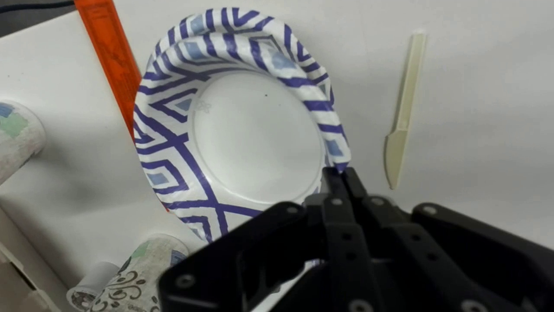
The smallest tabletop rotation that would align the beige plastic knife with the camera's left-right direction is 88 deg.
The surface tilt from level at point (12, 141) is 85 deg.
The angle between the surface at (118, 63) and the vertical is 83 deg.
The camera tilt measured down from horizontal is 59 deg.
